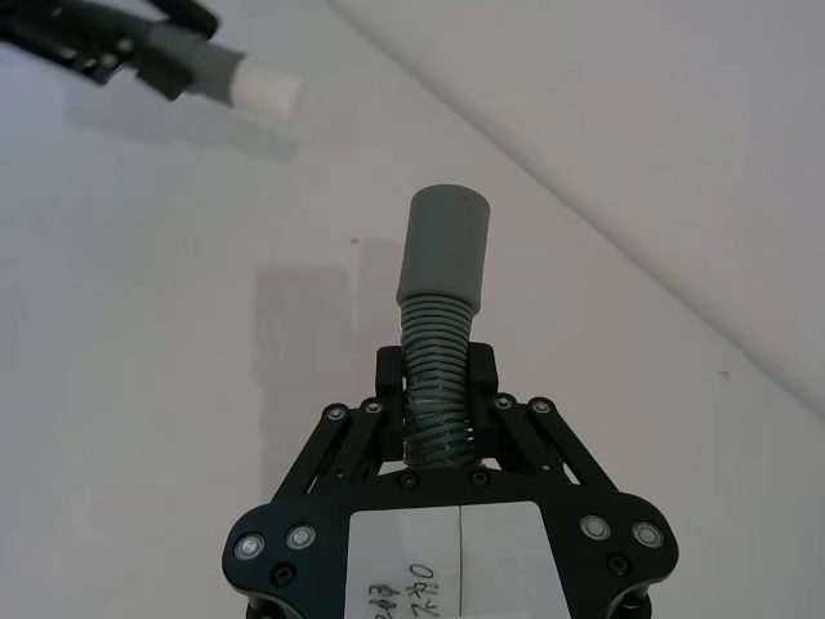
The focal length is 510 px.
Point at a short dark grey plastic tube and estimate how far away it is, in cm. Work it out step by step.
Position in the image: (445, 245)
Edges: (439, 294), (452, 185)
Size in the image = √((452 - 439)² + (294 - 185)²) = 110 px
Actual size ≈ 3.7 cm
Depth = focal length × actual size / size in the image = 510 × 3.7 / 110 = 17.2 cm
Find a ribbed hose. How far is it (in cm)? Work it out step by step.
Position in the image: (436, 321)
Edges: (407, 381), (465, 380)
Size in the image = √((465 - 407)² + (381 - 380)²) = 58 px
Actual size ≈ 1.8 cm
Depth = focal length × actual size / size in the image = 510 × 1.8 / 58 = 15.8 cm
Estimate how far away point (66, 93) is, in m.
0.289
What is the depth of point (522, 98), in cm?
38.0
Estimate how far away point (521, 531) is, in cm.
10.0
